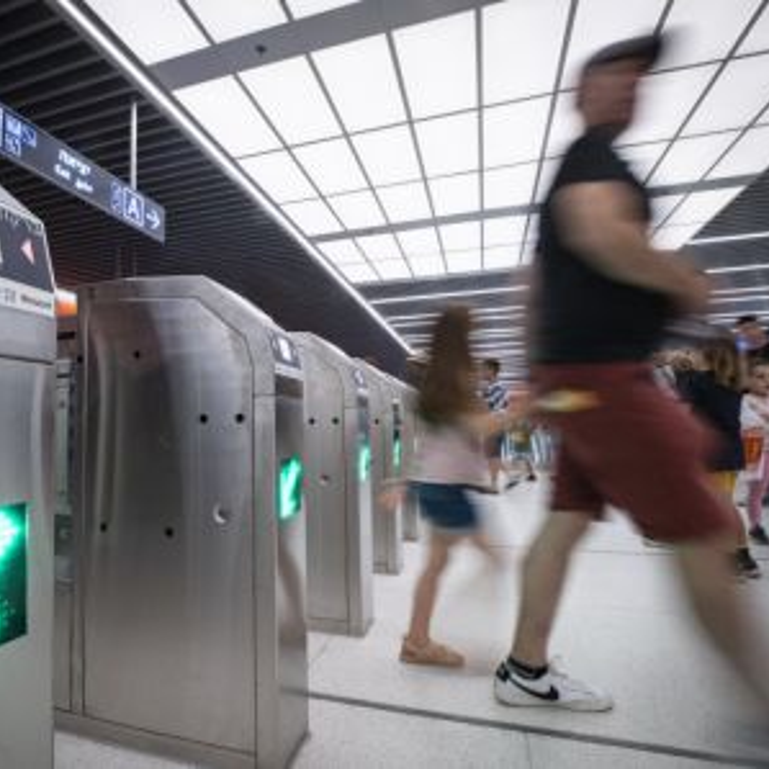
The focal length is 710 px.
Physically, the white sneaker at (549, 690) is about 0.3 meters in length.
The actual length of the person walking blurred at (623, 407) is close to 1.4 meters.
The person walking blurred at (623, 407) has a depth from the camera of 1.5 meters.
